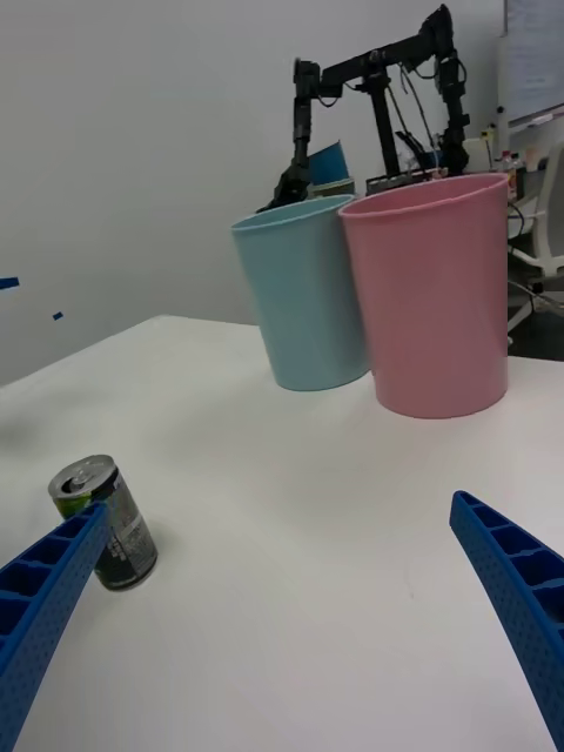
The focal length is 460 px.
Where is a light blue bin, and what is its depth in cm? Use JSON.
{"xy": [299, 273], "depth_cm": 53.9}
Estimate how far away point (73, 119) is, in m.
1.446
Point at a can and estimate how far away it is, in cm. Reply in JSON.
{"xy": [129, 552], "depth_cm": 37.2}
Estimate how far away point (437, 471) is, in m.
0.419
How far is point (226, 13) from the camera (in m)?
1.769
